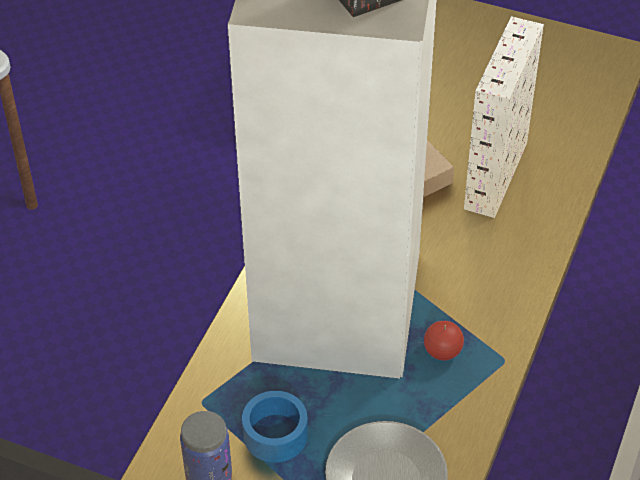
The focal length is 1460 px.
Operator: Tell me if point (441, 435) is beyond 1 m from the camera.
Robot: Yes
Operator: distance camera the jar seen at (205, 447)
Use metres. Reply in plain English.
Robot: Looks like 2.07 m.
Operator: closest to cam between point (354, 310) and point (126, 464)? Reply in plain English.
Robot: Point (354, 310) is nearer.
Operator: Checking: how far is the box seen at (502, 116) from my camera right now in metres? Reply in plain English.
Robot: About 2.35 m from the camera.
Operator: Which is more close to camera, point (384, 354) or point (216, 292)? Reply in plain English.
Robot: Closer: point (384, 354)
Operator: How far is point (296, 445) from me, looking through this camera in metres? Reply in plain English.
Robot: Roughly 2.19 m from the viewpoint.
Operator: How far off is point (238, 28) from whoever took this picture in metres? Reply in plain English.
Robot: That's 1.81 m.
